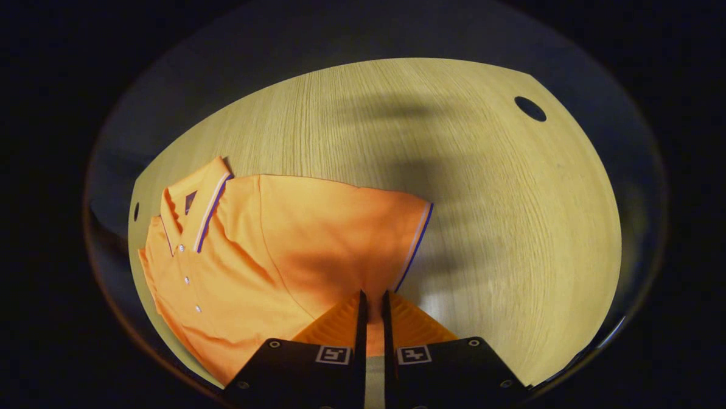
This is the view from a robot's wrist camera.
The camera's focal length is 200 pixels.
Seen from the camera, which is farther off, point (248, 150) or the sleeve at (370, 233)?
point (248, 150)
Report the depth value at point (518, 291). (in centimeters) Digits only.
11.1
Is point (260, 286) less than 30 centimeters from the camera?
yes
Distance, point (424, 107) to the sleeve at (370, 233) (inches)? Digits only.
5.9
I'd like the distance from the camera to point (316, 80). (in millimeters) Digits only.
210
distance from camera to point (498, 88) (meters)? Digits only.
0.170
